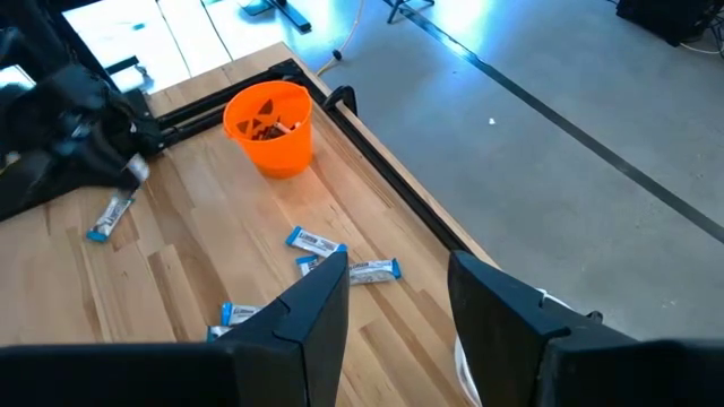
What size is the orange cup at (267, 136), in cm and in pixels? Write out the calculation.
Physical size ≈ 16.8 cm
Opposite edges: (267, 81), (267, 175)
Size in pixels = 175 - 81 = 94 px
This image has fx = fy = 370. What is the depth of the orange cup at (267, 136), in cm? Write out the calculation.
Distance = focal length * physical size / size in pixels = 370 * 16.8 / 94 = 66.1 cm
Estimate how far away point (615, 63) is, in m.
2.153
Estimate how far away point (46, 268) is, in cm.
58.7
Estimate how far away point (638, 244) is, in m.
1.504
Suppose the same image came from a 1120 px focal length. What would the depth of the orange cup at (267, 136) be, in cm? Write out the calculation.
Distance = focal length * physical size / size in pixels = 1120 * 16.8 / 94 = 200.2 cm
